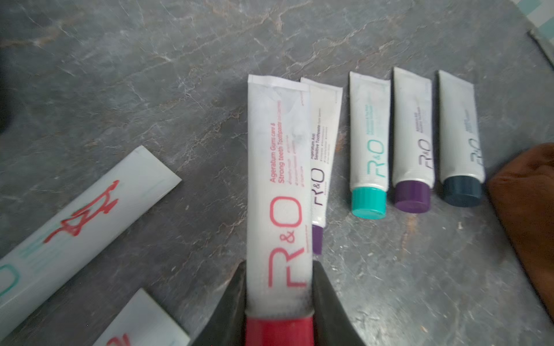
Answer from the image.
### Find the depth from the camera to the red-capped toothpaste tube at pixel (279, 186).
3.6 in

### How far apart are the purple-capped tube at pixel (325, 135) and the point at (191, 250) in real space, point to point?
5.7 in

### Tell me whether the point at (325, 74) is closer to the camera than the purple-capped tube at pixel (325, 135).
no

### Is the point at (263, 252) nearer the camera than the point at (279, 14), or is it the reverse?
the point at (263, 252)

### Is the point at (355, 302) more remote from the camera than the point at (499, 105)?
no

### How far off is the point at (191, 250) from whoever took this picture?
6.0 in

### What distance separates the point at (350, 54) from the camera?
9.4 in

